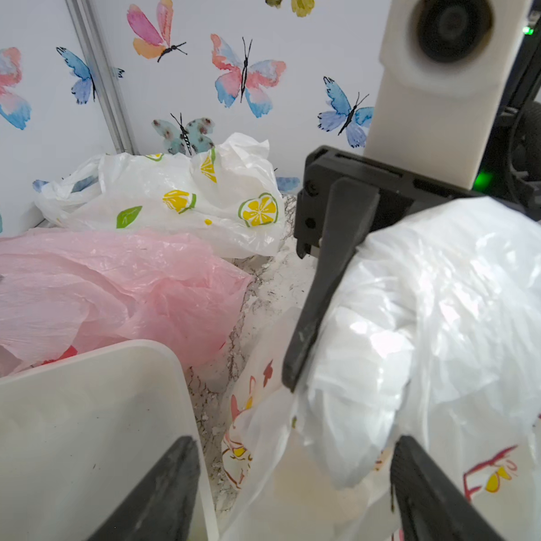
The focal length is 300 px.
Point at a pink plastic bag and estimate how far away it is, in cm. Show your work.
Location: (89, 290)
Endpoints: (48, 229), (54, 358)
Size in pixels = sqrt((54 - 48)^2 + (358 - 229)^2) = 129 px
Real size ≈ 11.2 cm
Depth = focal length * real size / size in pixels = 300 * 11.2 / 129 = 26.0 cm
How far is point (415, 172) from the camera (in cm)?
12.9
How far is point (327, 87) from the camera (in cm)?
58.7
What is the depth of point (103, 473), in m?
0.294
